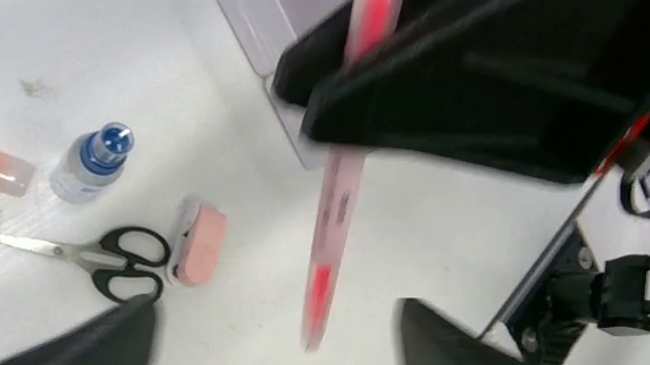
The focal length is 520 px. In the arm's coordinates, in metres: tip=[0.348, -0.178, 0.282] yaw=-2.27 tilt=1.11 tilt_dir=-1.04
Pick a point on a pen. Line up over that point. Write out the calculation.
Pen: at (335, 188)
Where the gripper would land: (86, 310)
Gap right in the image: about 0.000 m
Gap up in the image: about 0.030 m
Image right, in the arm's axes = (cos(yaw), sin(yaw)) = (cos(-2.27), sin(-2.27)) = (-0.644, -0.765)
Image up, in the arm's axes = (-sin(yaw), cos(yaw)) = (0.765, -0.644)
Move = gap right * image right + gap up * image up = 0.000 * (-0.644, -0.765) + 0.030 * (0.765, -0.644) = (0.023, -0.019) m
Target = tip + move = (0.348, -0.178) + (0.023, -0.019) = (0.371, -0.197) m
Length of the move = sqrt(0.023^2 + (-0.019)^2) = 0.030 m
Lined up already (within 0.02 m)? 0.030 >= 0.02, so no
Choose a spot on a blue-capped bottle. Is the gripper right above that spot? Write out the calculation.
Blue-capped bottle: at (93, 162)
Where the gripper would land: (86, 310)
Gap right in the image: about -0.022 m
Gap up in the image: about 0.078 m
Image right, in the arm's axes = (cos(yaw), sin(yaw)) = (cos(-2.27), sin(-2.27)) = (-0.644, -0.765)
Image up, in the arm's axes = (-sin(yaw), cos(yaw)) = (0.765, -0.644)
Move = gap right * image right + gap up * image up = -0.022 * (-0.644, -0.765) + 0.078 * (0.765, -0.644) = (0.074, -0.033) m
Target = tip + move = (0.348, -0.178) + (0.074, -0.033) = (0.422, -0.211) m
Length of the move = sqrt(0.074^2 + (-0.033)^2) = 0.081 m
Lined up (within 0.02 m)? 0.081 >= 0.02, so no
